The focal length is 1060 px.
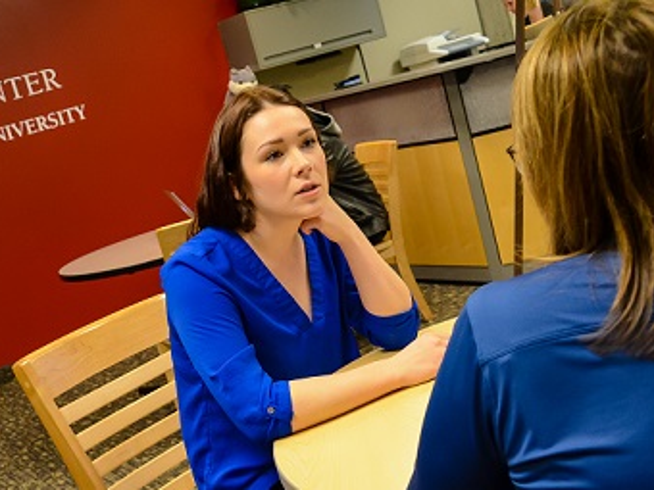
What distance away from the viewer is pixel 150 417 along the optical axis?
15.6ft

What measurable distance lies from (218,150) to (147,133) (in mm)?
4629

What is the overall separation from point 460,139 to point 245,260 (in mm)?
3392

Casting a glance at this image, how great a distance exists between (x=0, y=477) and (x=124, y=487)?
2.56m

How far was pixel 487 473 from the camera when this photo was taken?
1.01m

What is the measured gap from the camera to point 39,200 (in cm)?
607

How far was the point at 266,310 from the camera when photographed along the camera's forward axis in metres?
1.90

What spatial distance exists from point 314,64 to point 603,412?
21.0ft

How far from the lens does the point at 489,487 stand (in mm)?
1022

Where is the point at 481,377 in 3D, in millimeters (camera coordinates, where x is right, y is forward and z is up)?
(138, 948, -118)

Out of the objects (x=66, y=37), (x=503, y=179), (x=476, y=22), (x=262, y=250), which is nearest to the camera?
(x=262, y=250)

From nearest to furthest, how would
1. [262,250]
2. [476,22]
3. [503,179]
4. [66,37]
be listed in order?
[262,250] → [503,179] → [66,37] → [476,22]

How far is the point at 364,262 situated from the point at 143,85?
15.3ft

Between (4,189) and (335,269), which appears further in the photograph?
(4,189)

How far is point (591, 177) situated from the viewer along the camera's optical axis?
3.12 ft

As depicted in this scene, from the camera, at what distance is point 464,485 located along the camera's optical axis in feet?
3.33

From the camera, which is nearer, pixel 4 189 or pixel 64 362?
pixel 64 362

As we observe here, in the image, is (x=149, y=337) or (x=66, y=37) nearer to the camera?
(x=149, y=337)

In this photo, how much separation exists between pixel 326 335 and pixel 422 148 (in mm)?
3508

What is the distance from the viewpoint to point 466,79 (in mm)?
5020

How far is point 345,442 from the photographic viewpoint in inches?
63.3

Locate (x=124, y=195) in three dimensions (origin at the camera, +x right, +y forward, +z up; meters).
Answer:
(-1.23, 6.39, 0.30)

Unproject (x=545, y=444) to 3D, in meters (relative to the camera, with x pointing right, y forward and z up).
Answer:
(0.19, 0.94, -0.18)
